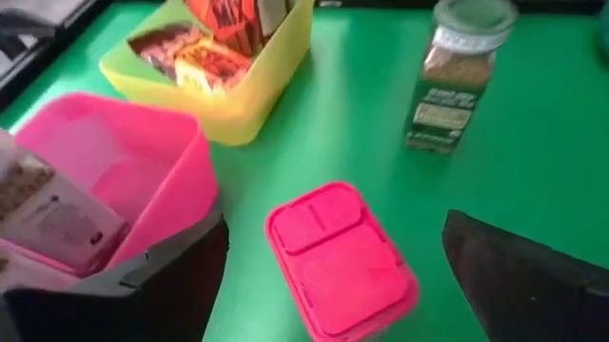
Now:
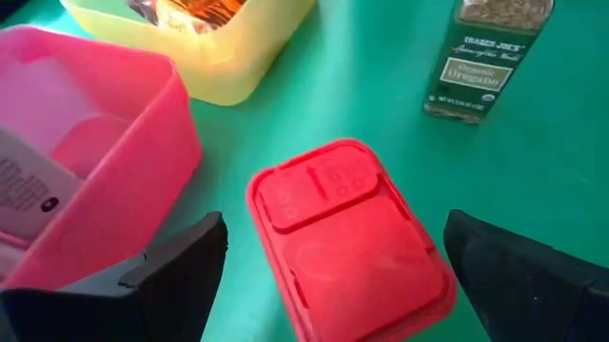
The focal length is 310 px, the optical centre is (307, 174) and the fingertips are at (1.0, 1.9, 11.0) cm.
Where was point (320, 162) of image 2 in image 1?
[318, 201]
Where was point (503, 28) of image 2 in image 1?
[458, 83]
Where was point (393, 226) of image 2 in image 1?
[372, 247]
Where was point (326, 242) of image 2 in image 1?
[324, 261]
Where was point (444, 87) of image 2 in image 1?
[418, 127]
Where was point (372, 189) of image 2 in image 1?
[356, 220]
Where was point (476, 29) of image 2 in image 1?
[438, 84]
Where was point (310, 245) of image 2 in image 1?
[313, 264]
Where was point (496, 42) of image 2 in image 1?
[455, 92]
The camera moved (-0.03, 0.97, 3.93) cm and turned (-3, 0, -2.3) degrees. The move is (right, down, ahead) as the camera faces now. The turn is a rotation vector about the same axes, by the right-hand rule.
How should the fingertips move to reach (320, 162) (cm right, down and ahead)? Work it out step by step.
In image 1: (318, 201)
Lens distortion: small
Without the rotation = (318, 201) rotated by (3, 0, 2.3) degrees = (317, 185)
Shift in y = 185 − 162 = 23 px
Pixels from centre = 185 − 174 = 11 px
Depth = (focal length × move down − pixels from centre × move ahead) ÷ shift = (310 × 0.97 − 11 × 3.93) ÷ 23 = (300.7 − 43.23) ÷ 23 = 257.47 ÷ 23 = 11.2 cm
Right of the camera = (x − centre x) × depth ÷ focal length = (320 − 307) × 11.2 ÷ 310 = 0.5 cm
Down from the camera = (y − centre y) × depth ÷ focal length = (162 − 174) × 11.2 ÷ 310 = -0.4 cm
From the fingertips = (right, down, depth) − fingertips = (0.5, -0.4, 11.2) − (1.0, 1.9, 11.0) = (-0.5, -2.3, 0.2) cm
Between the fingers? no
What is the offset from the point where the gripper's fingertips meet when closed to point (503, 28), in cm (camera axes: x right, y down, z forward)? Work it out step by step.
In image 1: (458, 83)
Lens distortion: small
Without the rotation = (458, 83) rotated by (3, 0, 2.3) degrees = (464, 71)
Shift in y = 71 − 28 = 43 px
Pixels from centre = 71 − 174 = -103 px
Depth = (focal length × move down − pixels from centre × move ahead) ÷ shift = (310 × 0.97 − (-103) × 3.93) ÷ 43 = (300.7 − (-404.79)) ÷ 43 = 705.49 ÷ 43 = 16.4 cm
Right of the camera ≈ 10.5 cm
Down from the camera ≈ -7.9 cm
From the fingertips = (right, down, depth) − fingertips = (10.5, -7.9, 16.4) − (1.0, 1.9, 11.0) = (9.5, -9.8, 5.4) cm
Between the fingers? no
